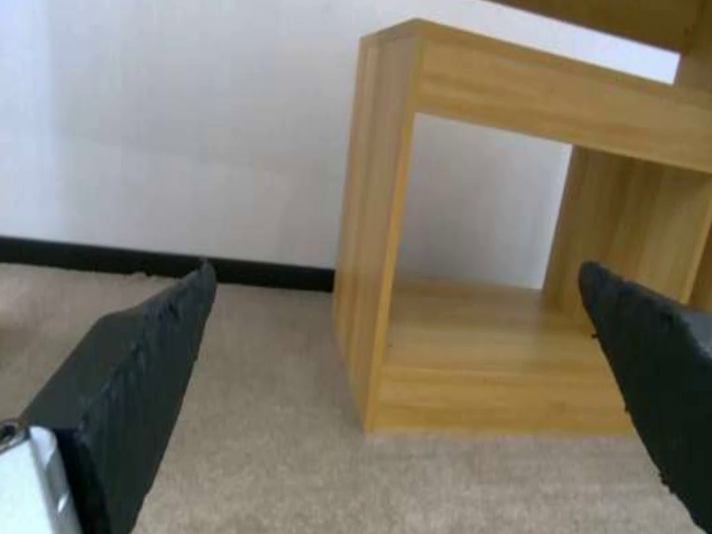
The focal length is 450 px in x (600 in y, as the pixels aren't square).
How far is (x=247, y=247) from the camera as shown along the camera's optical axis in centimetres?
118.9

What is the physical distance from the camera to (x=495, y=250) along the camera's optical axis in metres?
1.327

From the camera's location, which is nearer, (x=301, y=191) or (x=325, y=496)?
(x=325, y=496)

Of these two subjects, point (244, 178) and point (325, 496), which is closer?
point (325, 496)

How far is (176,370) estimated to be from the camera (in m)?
0.099

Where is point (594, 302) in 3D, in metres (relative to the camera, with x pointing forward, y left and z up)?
(0.120, -0.065, -0.007)

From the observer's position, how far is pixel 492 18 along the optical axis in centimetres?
116.4

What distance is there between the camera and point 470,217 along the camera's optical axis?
128.8 cm

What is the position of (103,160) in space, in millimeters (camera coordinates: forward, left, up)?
(1073, 605, 190)

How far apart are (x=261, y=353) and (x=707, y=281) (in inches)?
35.91

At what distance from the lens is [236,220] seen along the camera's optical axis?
1167mm

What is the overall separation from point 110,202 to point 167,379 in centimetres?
115.5

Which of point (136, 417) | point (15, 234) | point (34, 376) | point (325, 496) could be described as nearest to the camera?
point (136, 417)

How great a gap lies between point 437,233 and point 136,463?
1.233m

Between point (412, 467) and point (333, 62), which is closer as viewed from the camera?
point (412, 467)

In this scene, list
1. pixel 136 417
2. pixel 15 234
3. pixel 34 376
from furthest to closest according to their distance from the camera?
pixel 15 234 → pixel 34 376 → pixel 136 417

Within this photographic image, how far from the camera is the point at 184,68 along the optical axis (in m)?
1.068

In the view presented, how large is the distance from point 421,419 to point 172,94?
0.807 meters

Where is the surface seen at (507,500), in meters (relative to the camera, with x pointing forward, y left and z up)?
(0.680, -0.234, -0.272)

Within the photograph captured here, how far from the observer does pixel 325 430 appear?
2.470ft

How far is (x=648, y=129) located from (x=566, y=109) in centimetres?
15.7

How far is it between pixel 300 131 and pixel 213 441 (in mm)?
660

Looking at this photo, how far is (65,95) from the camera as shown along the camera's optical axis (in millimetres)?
1030
